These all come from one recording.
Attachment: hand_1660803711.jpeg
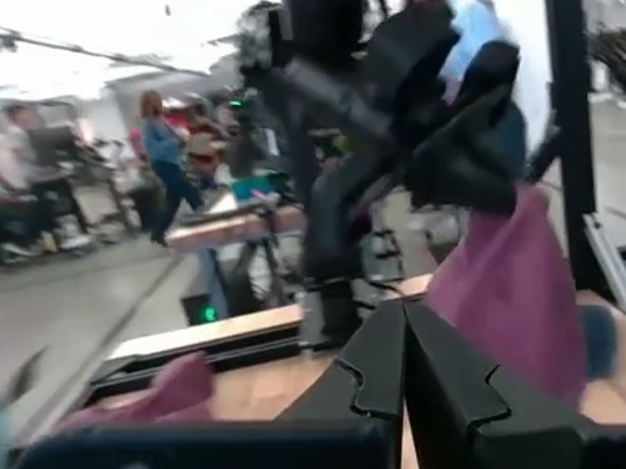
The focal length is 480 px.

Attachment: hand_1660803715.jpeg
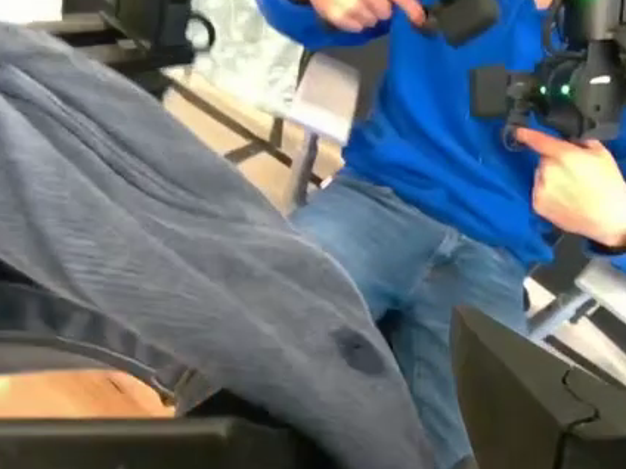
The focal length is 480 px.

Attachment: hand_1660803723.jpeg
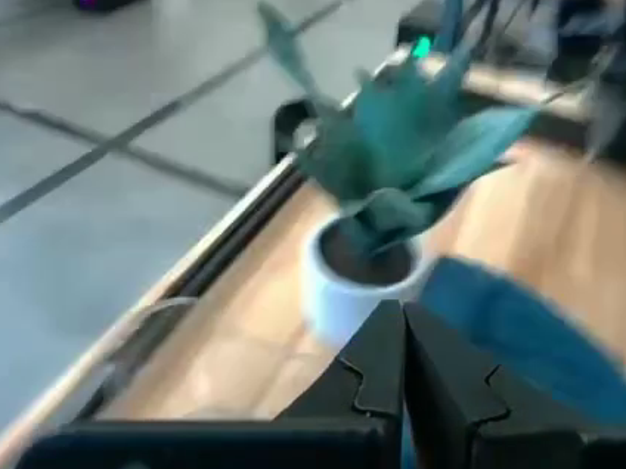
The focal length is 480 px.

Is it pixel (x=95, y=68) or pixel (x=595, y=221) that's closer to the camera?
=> pixel (x=595, y=221)
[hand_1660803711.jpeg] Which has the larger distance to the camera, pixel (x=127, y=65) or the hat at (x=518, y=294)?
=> pixel (x=127, y=65)
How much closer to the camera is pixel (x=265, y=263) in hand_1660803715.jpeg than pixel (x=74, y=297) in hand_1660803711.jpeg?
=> 4.354m
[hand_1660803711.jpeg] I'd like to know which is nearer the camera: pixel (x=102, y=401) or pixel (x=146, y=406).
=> pixel (x=146, y=406)
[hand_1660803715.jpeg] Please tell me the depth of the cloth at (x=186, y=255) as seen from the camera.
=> 0.087m
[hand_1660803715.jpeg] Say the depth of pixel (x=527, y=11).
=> 0.644m
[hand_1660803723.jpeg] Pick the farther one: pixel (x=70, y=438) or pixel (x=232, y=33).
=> pixel (x=232, y=33)
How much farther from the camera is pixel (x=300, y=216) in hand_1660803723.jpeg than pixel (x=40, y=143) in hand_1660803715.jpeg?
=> 0.412m
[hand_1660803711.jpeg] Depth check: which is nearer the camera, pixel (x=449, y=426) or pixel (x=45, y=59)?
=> pixel (x=449, y=426)
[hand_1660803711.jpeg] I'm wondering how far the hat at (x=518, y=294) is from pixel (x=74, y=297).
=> 4.756m
